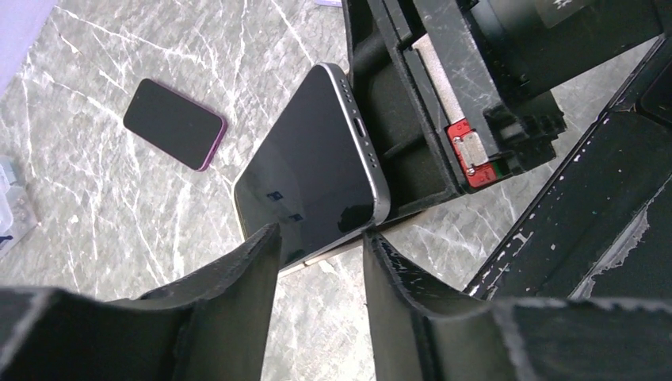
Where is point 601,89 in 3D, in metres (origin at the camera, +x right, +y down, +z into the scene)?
(0.229, -0.089, 0.290)

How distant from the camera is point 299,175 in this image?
160 mm

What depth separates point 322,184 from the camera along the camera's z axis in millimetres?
147

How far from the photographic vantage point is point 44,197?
48.2 centimetres

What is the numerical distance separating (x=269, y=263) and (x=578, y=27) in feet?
0.404

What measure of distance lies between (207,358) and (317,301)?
284 millimetres

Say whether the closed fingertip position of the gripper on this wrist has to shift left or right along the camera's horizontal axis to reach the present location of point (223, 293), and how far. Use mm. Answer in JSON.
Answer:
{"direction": "left", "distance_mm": 20}

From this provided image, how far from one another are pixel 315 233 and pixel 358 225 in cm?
3.0

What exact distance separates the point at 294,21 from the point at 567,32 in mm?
356

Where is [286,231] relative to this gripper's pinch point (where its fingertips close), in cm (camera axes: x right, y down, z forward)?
(-1.9, 0.3, 2.9)

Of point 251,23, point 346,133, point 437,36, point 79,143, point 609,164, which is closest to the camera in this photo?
point 437,36

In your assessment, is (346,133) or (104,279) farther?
(104,279)

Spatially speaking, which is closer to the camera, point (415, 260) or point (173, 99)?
point (415, 260)

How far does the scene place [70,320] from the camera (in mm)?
39

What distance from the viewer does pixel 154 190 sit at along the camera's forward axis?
0.424 m

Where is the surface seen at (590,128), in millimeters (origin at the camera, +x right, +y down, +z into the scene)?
(219, -55, 289)

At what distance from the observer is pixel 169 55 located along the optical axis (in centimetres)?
44.2

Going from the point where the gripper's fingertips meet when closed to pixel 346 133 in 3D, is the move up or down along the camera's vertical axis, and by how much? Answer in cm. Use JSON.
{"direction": "up", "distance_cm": 4.0}

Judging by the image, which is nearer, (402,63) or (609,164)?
(402,63)

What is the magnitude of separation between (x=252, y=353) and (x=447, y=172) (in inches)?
3.30

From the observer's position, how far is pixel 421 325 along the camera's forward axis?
0.057m

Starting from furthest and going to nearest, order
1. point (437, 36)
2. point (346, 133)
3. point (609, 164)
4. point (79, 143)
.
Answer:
1. point (79, 143)
2. point (609, 164)
3. point (346, 133)
4. point (437, 36)

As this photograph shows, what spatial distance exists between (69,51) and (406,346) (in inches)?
25.36

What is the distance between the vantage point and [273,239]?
0.464ft

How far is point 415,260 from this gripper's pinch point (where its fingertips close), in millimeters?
195

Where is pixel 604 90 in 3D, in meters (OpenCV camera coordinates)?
(0.230, -0.087, 0.289)

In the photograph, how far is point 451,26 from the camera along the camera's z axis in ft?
0.300
